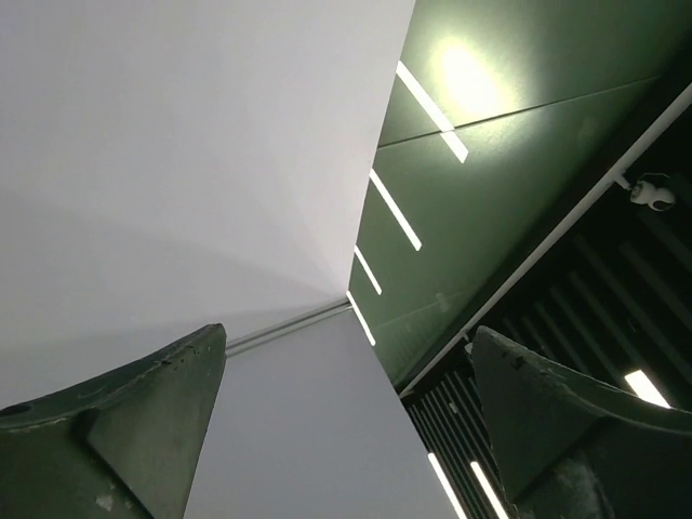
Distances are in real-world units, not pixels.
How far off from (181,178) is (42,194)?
155 mm

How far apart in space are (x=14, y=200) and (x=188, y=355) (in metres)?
0.52

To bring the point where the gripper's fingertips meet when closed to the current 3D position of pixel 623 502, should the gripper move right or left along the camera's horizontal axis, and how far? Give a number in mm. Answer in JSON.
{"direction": "right", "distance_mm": 41}

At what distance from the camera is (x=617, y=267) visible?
2088mm

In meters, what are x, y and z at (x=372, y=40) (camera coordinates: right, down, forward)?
(0.030, -0.271, 0.509)

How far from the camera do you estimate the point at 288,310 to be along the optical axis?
0.98m

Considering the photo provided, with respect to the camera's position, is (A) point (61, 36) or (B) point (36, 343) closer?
(A) point (61, 36)

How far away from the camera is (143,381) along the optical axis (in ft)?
0.28

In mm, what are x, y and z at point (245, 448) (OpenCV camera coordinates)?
(-210, 381, 866)

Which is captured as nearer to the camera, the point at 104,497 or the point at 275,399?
the point at 104,497

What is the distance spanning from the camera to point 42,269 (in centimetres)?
58.4

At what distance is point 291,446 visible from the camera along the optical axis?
2.883 ft

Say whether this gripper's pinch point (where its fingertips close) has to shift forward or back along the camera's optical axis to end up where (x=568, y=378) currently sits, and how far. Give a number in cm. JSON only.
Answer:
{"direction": "back", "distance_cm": 6.2}

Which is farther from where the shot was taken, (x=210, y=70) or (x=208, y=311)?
(x=208, y=311)

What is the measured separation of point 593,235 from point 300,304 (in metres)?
1.78

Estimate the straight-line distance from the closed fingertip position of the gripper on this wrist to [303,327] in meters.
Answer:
0.88

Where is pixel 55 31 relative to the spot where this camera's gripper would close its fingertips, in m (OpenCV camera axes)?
(-0.252, -0.221, 0.214)

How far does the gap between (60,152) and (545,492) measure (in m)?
0.54

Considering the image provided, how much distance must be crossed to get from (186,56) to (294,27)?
120 mm

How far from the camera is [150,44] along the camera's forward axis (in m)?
0.41

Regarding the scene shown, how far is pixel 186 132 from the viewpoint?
50.1cm

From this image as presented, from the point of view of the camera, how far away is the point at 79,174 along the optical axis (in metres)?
0.48

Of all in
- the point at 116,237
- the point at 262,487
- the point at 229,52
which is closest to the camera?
the point at 229,52

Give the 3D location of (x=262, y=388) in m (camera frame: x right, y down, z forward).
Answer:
(-0.188, 0.276, 0.929)

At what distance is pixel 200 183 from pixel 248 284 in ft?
0.96

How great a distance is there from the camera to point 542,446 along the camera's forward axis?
0.233 ft

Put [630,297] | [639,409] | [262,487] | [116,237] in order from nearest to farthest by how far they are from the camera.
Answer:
[639,409] < [116,237] < [262,487] < [630,297]
